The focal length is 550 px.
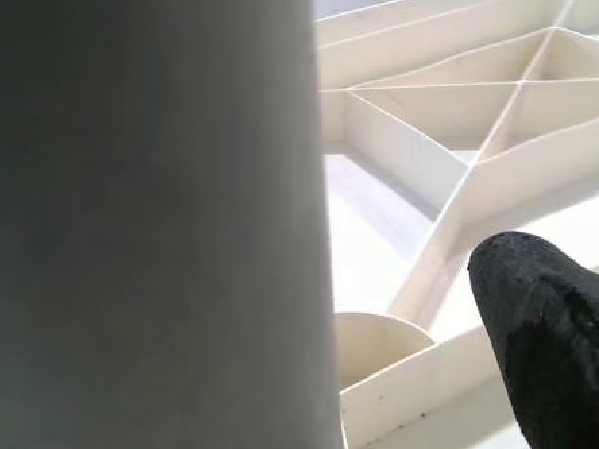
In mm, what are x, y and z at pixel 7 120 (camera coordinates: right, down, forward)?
(-22, -8, 39)

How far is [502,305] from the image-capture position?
0.289ft

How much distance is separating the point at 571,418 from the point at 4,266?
71mm

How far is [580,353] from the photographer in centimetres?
6.7

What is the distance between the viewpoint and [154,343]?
0.051 m

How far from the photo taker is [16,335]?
4.7 centimetres

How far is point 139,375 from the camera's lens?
0.173 ft

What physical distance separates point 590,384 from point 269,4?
0.058m

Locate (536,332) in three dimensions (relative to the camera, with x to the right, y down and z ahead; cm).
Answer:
(3.2, 1.5, 7.6)

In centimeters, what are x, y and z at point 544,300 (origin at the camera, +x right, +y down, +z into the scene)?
(3.3, 1.0, 7.5)

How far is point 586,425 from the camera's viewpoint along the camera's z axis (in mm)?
70

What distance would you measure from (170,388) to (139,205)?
0.067ft

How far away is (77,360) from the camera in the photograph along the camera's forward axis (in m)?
0.050

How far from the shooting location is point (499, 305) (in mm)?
89

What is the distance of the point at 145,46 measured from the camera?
0.137ft
